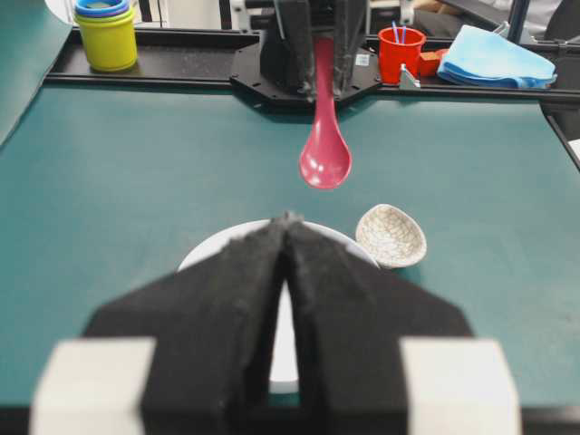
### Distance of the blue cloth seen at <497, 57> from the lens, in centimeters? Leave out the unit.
85.2

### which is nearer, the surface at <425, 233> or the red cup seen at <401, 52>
surface at <425, 233>

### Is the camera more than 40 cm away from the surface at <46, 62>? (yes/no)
Yes.

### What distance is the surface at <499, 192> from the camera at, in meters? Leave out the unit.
0.614

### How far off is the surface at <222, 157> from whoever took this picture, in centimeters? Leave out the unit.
65.5

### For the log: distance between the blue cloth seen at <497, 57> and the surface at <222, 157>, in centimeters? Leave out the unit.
46.6

